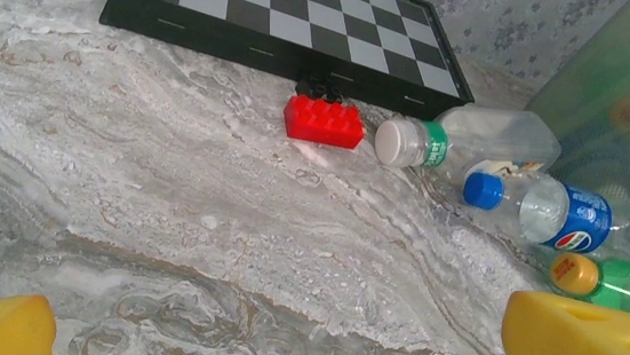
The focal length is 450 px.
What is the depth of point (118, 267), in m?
0.254
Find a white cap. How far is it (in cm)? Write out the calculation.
Pixel: (399, 149)
Edges: (374, 143), (421, 143)
Span in the image = 421 - 374 = 47 px
Physical span ~ 4.1 cm
Distance from the camera = focal length * physical span / span in the image = 450 * 4.1 / 47 = 39.3 cm
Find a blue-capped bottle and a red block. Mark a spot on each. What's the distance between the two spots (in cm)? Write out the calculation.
Blue-capped bottle: pixel (532, 207), depth ~ 37.0 cm
Red block: pixel (313, 120), depth ~ 36.9 cm
Difference in the image plane ~ 19.6 cm
Depth difference = 37.0 - 36.9 = 0.1 cm
Straight-line distance = sqrt(difference in the image plane**2 + depth difference**2) = sqrt(19.6**2 + 0.1**2) = 19.6 cm
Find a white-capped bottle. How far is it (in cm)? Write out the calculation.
Pixel: (473, 137)
Edges: (459, 107), (472, 171)
Span in the image = sqrt((472 - 459)**2 + (171 - 107)**2) = 65 px
Physical span ~ 5.7 cm
Distance from the camera = focal length * physical span / span in the image = 450 * 5.7 / 65 = 39.5 cm
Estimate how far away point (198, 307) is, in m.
0.257
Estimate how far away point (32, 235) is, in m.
0.248
